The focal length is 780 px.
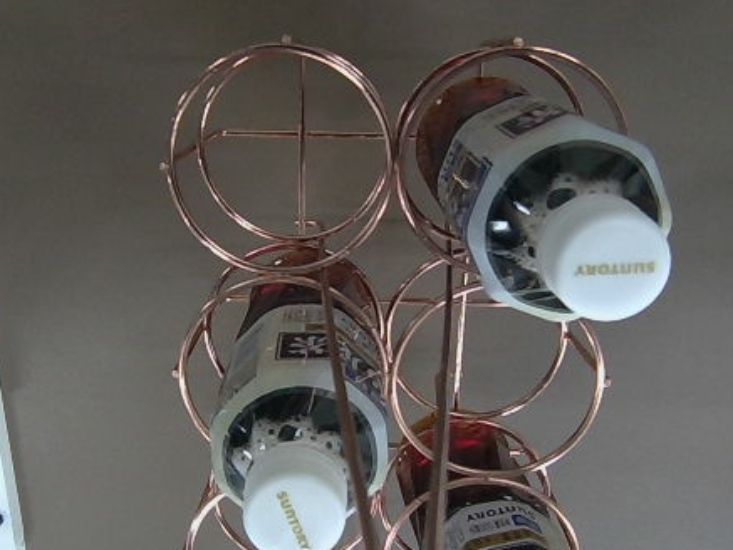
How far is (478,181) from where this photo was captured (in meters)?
0.300

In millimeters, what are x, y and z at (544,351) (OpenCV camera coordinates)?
(117, 50, 517)

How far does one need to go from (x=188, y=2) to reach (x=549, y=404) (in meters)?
0.343

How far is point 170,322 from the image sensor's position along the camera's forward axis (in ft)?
1.701

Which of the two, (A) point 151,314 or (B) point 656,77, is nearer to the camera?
(B) point 656,77

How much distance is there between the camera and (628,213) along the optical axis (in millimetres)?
252

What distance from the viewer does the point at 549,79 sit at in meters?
0.471

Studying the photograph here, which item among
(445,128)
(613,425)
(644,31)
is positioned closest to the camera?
(445,128)

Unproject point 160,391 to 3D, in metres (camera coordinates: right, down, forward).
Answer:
(-0.143, 0.081, 0.532)

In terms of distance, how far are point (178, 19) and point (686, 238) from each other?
1.107 ft

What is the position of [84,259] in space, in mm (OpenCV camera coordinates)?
(-186, -11, 508)

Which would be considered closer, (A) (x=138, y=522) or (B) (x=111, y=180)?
(B) (x=111, y=180)

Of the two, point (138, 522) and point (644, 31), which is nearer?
point (644, 31)

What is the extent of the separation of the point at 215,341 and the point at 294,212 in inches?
4.02

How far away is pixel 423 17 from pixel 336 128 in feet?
0.267

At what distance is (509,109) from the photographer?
330mm

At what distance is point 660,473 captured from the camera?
53.7 centimetres

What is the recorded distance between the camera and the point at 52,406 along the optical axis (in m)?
0.538

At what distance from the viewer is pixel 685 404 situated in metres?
0.523

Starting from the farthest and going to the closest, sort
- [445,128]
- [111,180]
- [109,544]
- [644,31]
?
[109,544] → [111,180] → [644,31] → [445,128]

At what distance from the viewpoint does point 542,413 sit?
52.8cm

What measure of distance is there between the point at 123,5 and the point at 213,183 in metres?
0.116

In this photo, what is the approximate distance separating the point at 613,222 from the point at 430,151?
16.0cm
